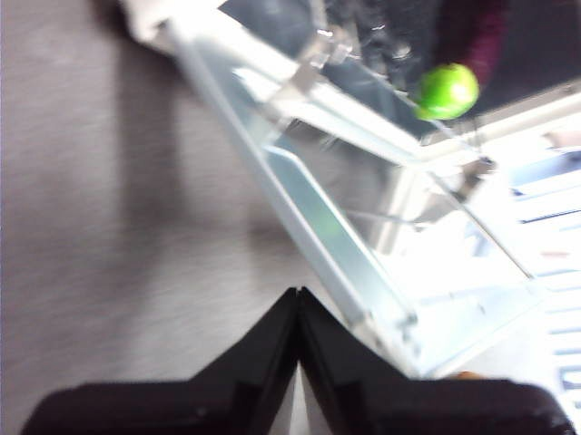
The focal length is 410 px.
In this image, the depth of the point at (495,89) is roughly 0.33 m.
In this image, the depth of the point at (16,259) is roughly 0.15 m.
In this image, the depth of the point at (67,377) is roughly 0.15 m.
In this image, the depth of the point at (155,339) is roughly 0.18 m.
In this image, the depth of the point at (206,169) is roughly 0.23 m.
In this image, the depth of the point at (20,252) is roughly 0.15 m.
